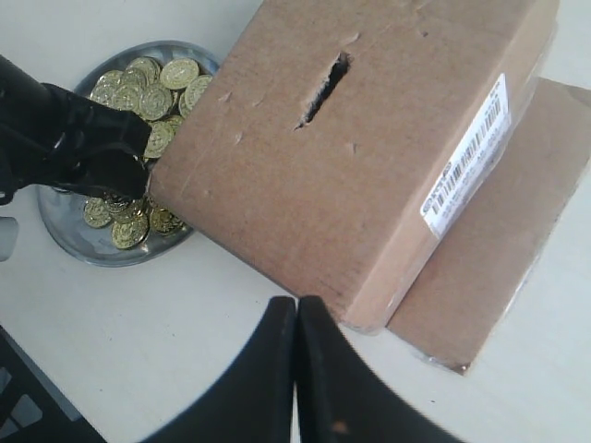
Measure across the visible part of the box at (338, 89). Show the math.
Physical size ≈ 15.2 cm
Edge pixels: (246, 29), (478, 181)
Size in pixels = sqrt((478 - 246)^2 + (181 - 29)^2) = 277 px
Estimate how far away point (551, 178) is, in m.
0.281
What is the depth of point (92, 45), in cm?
45.9
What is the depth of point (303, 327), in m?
0.097
